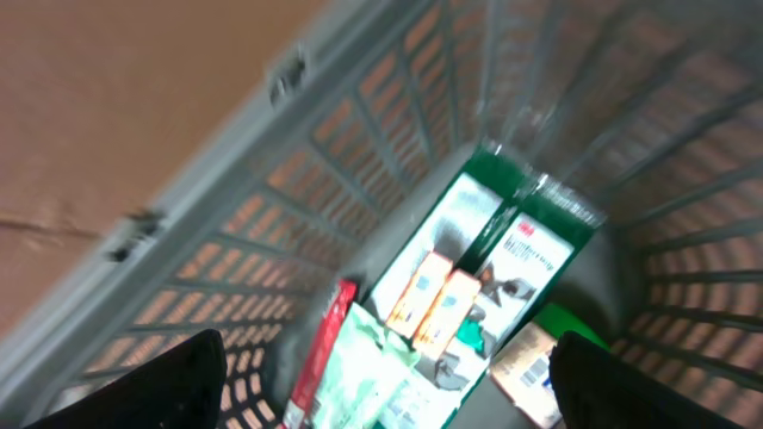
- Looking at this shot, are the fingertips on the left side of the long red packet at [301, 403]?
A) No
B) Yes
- A) No
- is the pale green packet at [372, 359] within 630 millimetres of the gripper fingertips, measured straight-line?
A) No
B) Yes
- B) Yes
